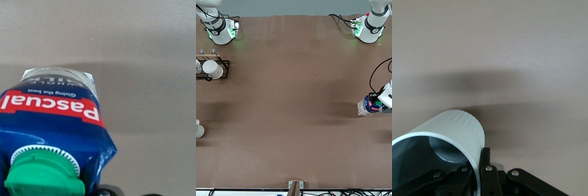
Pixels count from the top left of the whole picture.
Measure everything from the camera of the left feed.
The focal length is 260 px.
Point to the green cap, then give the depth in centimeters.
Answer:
(45, 186), 10.8 centimeters

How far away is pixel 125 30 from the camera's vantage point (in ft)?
1.135

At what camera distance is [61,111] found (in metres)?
0.122

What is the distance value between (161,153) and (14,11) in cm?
28.6

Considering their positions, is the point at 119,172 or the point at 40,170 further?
the point at 119,172

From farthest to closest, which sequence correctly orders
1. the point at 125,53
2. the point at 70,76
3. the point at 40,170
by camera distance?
1. the point at 125,53
2. the point at 70,76
3. the point at 40,170

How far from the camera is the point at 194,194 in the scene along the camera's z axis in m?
0.428

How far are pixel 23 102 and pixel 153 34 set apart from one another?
267mm

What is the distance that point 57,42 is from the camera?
338mm

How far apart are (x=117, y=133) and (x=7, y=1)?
0.234m

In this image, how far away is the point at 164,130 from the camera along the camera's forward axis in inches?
15.43

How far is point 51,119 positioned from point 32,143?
0.56 inches

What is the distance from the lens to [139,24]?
34.6 centimetres

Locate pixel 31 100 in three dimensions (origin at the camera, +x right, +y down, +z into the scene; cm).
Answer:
(-3.3, 0.1, 12.6)

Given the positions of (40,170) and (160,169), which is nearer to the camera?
(40,170)

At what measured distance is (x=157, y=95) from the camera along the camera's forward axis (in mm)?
376

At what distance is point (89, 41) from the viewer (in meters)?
0.343

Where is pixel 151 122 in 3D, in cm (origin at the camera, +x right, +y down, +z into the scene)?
(7.4, 3.5, 38.6)
